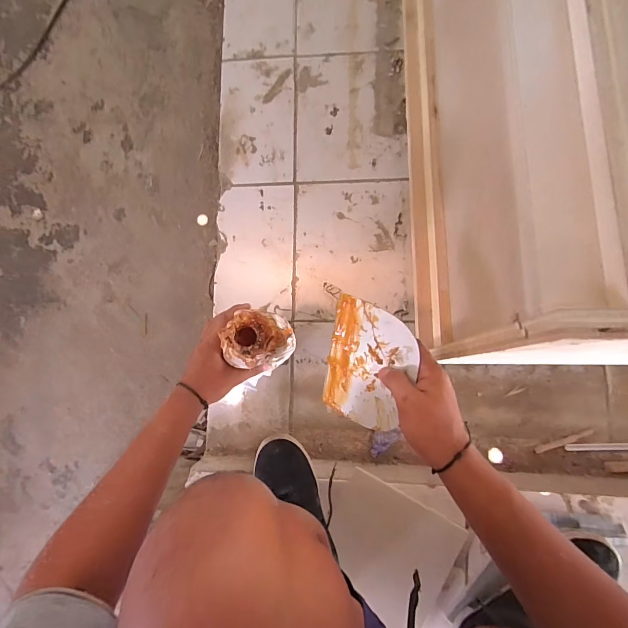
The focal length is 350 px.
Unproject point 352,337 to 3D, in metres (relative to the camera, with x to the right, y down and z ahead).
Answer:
(0.046, 0.028, 0.417)

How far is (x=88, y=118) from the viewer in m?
0.907

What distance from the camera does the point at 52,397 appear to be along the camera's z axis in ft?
3.103

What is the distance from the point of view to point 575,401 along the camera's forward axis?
67.1cm

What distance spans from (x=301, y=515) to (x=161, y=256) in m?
0.801

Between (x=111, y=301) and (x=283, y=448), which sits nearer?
(x=283, y=448)

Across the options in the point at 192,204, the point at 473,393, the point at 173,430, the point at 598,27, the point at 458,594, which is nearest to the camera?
the point at 598,27

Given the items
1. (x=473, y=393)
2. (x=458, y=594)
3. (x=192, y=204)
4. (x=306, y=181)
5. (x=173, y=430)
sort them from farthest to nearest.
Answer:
(x=192, y=204) → (x=306, y=181) → (x=473, y=393) → (x=458, y=594) → (x=173, y=430)

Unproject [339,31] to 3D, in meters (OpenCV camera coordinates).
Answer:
(0.059, -0.645, 0.800)

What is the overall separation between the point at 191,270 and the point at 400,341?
2.247 feet

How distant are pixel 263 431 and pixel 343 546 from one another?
248 mm

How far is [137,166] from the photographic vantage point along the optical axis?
909 millimetres

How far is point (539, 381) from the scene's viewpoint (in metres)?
0.685

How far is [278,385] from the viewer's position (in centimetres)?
71.1

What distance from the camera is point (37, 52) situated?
2.990ft

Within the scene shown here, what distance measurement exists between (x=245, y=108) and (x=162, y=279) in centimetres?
46.1

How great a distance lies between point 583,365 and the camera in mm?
669

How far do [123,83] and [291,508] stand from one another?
107.0cm

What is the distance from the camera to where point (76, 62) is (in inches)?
35.59

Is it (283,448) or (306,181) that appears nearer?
(283,448)

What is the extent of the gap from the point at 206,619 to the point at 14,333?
1086 mm

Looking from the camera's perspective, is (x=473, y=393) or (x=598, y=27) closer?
(x=598, y=27)

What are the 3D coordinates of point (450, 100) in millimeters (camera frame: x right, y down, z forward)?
(230, -360, 591)
